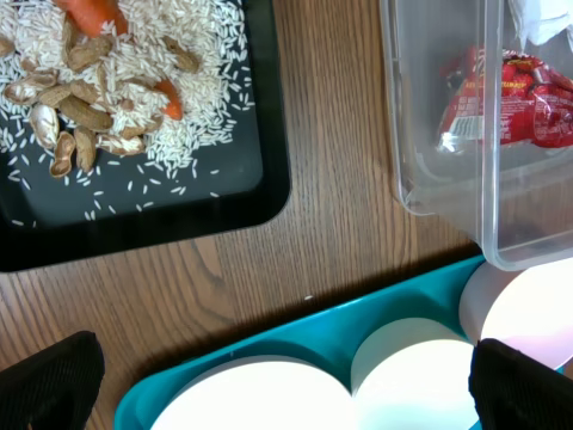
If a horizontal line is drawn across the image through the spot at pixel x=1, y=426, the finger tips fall above it.
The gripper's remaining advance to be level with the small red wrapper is 0.209 m.
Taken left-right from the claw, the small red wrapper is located 0.192 m to the right.
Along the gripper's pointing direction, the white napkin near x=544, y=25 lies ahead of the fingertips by 0.198 m.
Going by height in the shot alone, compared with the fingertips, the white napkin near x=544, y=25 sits higher.
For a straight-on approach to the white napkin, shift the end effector 0.161 m to the right and 0.074 m up.
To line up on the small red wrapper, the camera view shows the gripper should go up.
